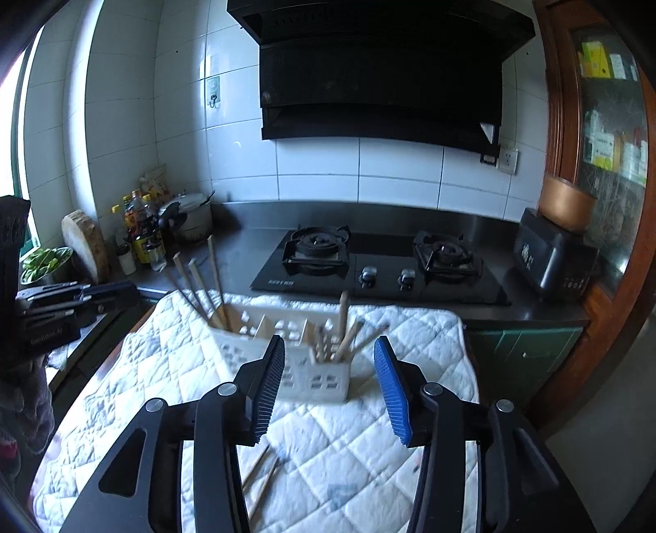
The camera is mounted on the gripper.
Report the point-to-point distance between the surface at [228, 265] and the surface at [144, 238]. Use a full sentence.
In the real scene, the surface at [228, 265] and the surface at [144, 238] are separated by 35.3 cm, point to point.

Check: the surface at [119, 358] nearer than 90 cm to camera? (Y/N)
Y

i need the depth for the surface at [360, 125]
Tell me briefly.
The surface at [360, 125] sits 76.0 cm from the camera.

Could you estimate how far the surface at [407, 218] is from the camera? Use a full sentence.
The surface at [407, 218] has a depth from the camera of 95.4 cm.

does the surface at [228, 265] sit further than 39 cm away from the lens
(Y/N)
Y

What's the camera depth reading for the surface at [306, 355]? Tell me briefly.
The surface at [306, 355] sits 29.4 cm from the camera.

